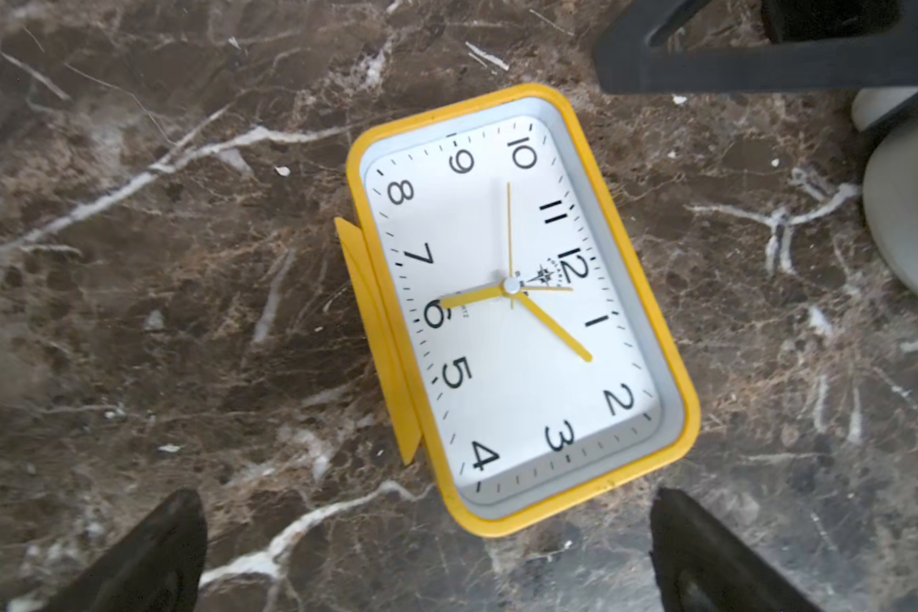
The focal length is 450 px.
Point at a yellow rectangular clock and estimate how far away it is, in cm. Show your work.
Pixel: (537, 383)
Edges: (375, 359), (632, 248)
Size in pixels = √((632 − 375)² + (359 − 248)²) = 280 px
Actual size ≈ 10.8 cm
Depth = focal length × actual size / size in pixels = 450 × 10.8 / 280 = 17.4 cm
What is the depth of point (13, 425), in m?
0.183
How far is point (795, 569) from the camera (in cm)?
18.8
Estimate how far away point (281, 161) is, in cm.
21.8
